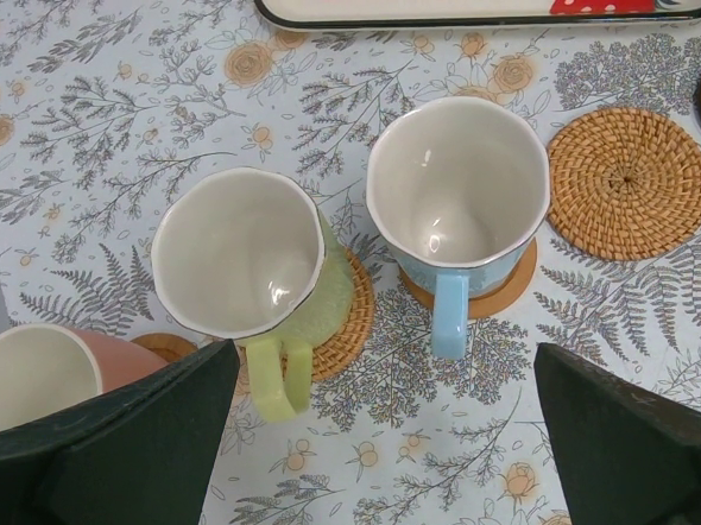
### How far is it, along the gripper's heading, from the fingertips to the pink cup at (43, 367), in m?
0.063

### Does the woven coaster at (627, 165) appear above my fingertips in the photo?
yes

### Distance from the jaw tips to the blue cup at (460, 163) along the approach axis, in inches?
6.0

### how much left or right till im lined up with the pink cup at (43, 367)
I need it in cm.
left: 18.8

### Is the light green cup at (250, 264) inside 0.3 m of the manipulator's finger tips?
yes

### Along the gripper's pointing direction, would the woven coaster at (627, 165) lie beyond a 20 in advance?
no

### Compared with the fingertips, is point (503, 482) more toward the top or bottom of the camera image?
bottom

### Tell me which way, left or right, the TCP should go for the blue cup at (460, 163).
right

